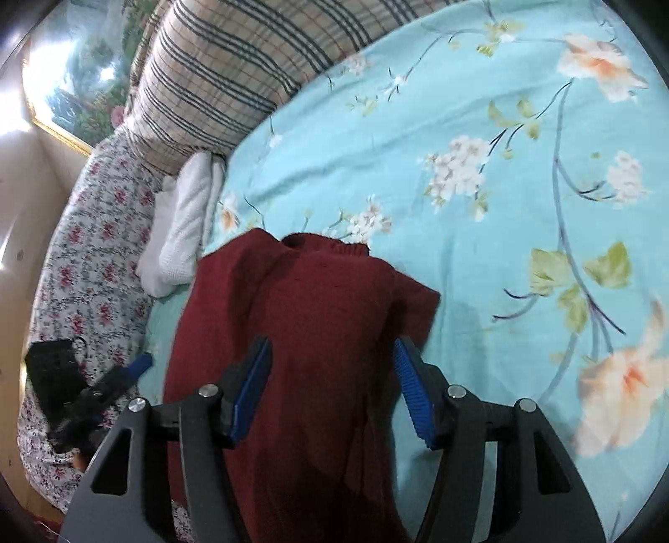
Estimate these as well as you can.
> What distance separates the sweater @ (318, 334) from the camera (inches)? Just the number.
5.7
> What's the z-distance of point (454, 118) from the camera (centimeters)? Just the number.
17.7
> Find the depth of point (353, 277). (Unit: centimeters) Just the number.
15.3
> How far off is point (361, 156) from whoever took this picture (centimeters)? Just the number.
24.3
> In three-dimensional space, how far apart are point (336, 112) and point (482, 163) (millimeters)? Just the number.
216
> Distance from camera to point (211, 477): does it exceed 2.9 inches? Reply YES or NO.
NO
